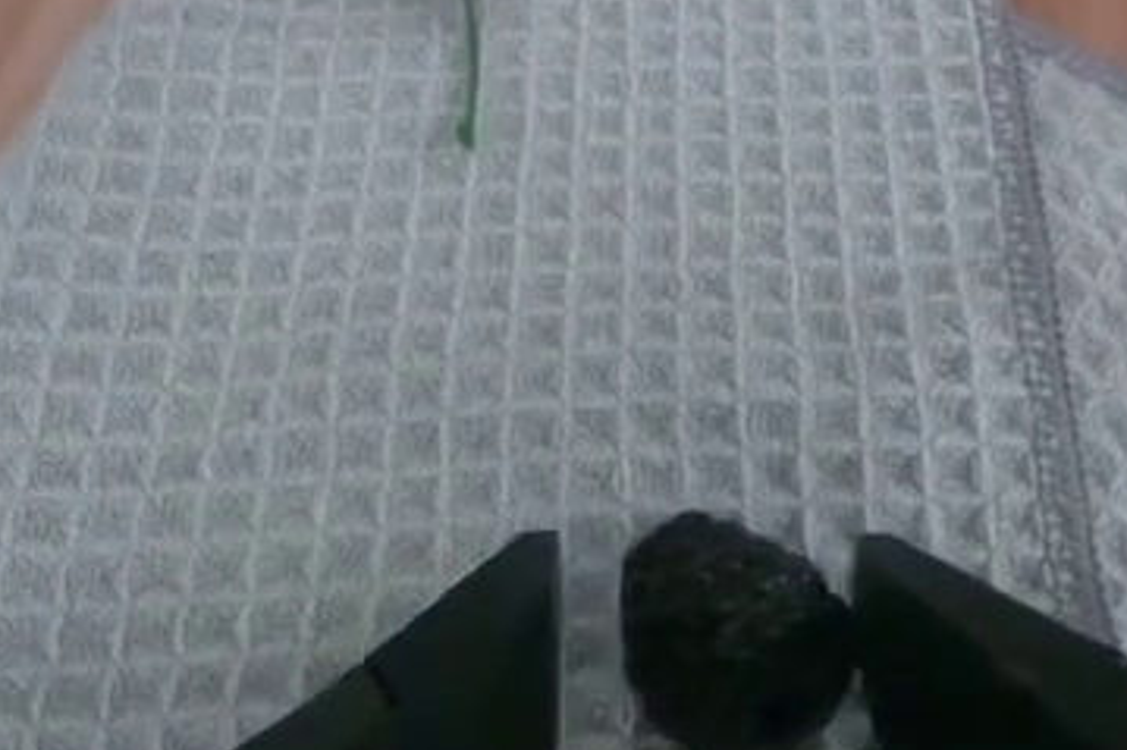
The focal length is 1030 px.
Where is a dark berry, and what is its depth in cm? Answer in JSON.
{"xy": [736, 638], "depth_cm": 9.9}
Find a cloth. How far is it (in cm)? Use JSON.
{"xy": [673, 280], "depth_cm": 13.2}
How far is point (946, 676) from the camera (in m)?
0.09
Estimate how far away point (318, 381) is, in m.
0.12
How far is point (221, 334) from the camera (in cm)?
12.7
